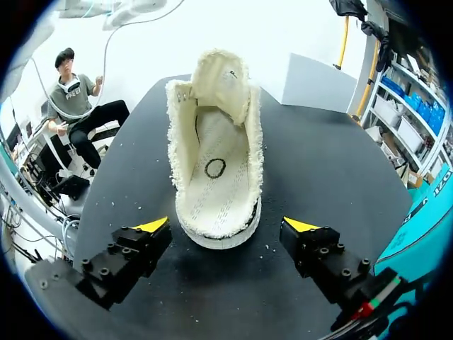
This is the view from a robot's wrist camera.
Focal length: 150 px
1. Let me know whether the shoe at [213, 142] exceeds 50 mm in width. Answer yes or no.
Yes.
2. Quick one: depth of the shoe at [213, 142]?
Roughly 206 mm.
